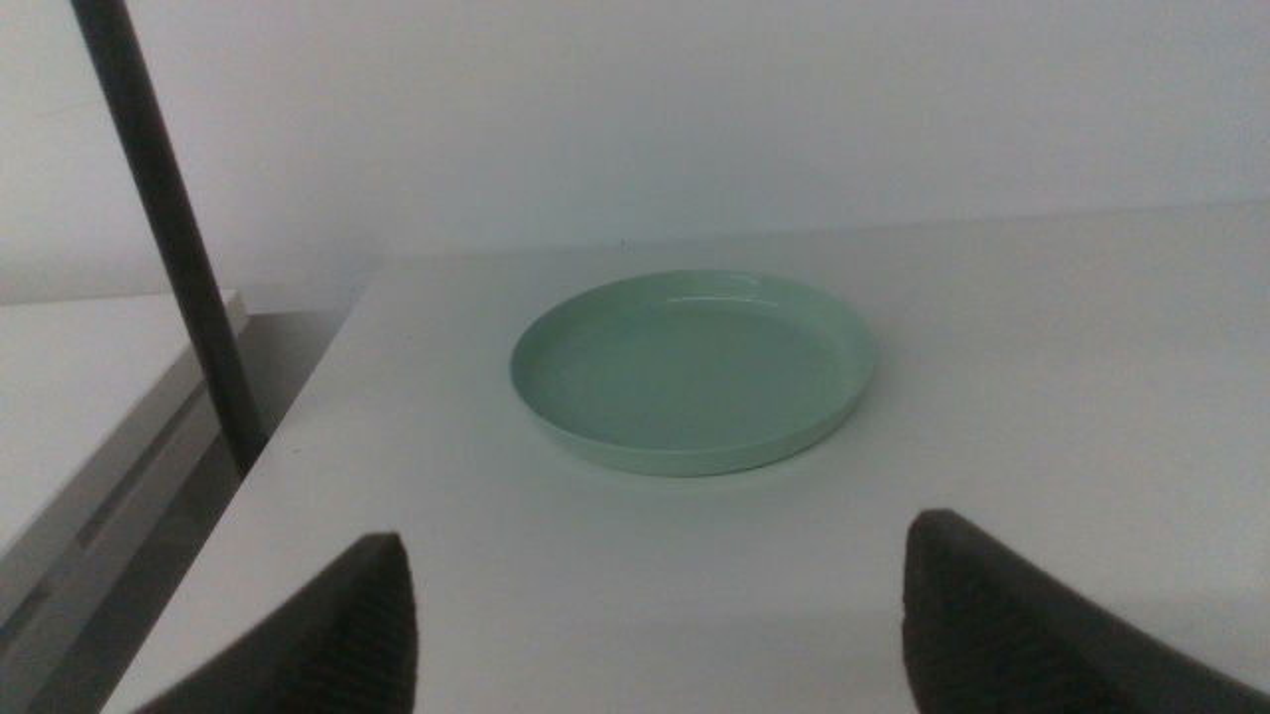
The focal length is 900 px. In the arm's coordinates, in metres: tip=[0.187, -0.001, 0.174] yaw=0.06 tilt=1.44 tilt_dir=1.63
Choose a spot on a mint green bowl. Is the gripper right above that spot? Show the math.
Mint green bowl: at (689, 369)
Going straight down, the gripper lands: below the picture
Error right in the picture ≈ 0.024 m
Error up in the picture ≈ 0.334 m
Picture right, in the arm's axes = (cos(yaw), sin(yaw)) = (cos(0.06), sin(0.06)) = (0.998, 0.060)
Picture up, in the arm's axes = (-sin(yaw), cos(yaw)) = (-0.060, 0.998)
Move = error right × picture right + error up × picture up = 0.024 × (0.998, 0.060) + 0.334 × (-0.060, 0.998) = (0.004, 0.335) m
New position = tip + move = (0.187, -0.001) + (0.004, 0.335) = (0.191, 0.334) m
Length of the move = √(0.004² + 0.335²) = 0.335 m
Lined up (within 0.02 m)? 0.335 ≥ 0.02, so no
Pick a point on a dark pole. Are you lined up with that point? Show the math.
Dark pole: at (213, 330)
Going straight down, the gripper lands: below the picture
Error right in the picture ≈ -0.203 m
Error up in the picture ≈ 0.292 m
Picture right, in the arm's axes = (cos(yaw), sin(yaw)) = (cos(0.06), sin(0.06)) = (0.998, 0.060)
Picture up, in the arm's axes = (-sin(yaw), cos(yaw)) = (-0.060, 0.998)
Move = error right × picture right + error up × picture up = -0.203 × (0.998, 0.060) + 0.292 × (-0.060, 0.998) = (-0.220, 0.279) m
New position = tip + move = (0.187, -0.001) + (-0.220, 0.279) = (-0.033, 0.278) m
Length of the move = √((-0.220)² + 0.279²) = 0.355 m
Lined up (within 0.02 m)? 0.355 ≥ 0.02, so no
